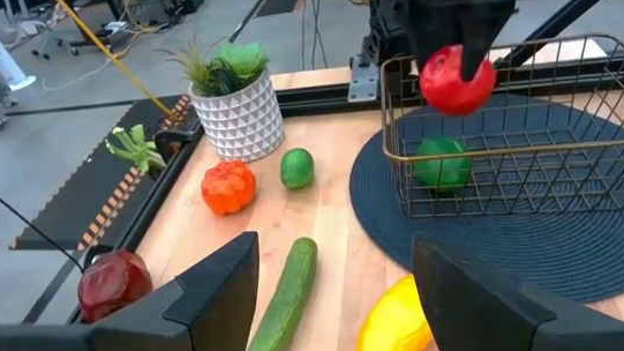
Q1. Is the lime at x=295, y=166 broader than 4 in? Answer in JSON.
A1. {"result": false}

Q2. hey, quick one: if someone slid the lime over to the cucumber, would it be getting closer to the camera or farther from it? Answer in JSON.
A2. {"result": "closer"}

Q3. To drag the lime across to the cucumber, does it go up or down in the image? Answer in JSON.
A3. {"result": "down"}

